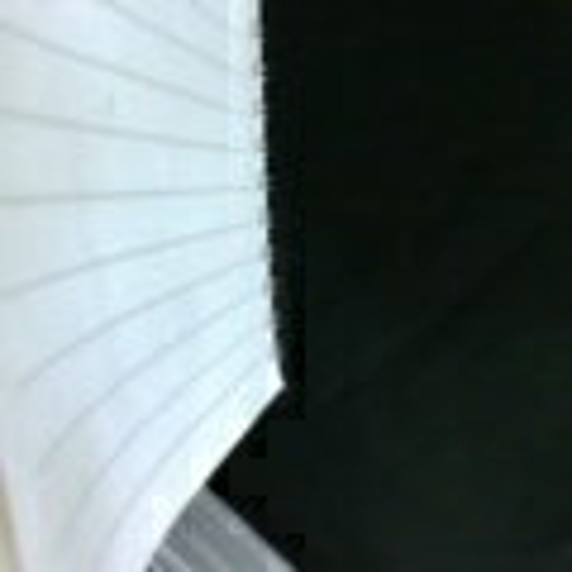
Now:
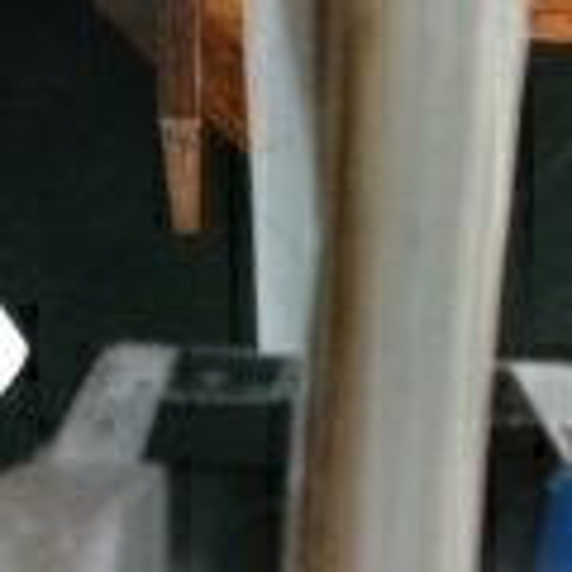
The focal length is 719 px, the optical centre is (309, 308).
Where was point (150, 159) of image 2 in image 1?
out of view
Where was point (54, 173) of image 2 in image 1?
out of view
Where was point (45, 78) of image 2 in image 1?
out of view
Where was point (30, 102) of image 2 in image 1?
out of view
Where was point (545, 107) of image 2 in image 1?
out of view
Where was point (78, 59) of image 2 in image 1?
out of view
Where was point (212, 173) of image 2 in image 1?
out of view
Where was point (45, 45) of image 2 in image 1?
out of view
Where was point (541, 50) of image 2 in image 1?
out of view
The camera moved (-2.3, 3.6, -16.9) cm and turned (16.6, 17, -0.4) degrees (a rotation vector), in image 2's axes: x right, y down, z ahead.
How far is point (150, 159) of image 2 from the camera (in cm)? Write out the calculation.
In image 1: out of view, so can't triangulate
Estimated depth ≈ 64.2 cm
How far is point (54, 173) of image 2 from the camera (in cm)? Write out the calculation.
In image 1: out of view, so can't triangulate
Estimated depth ≈ 64.5 cm
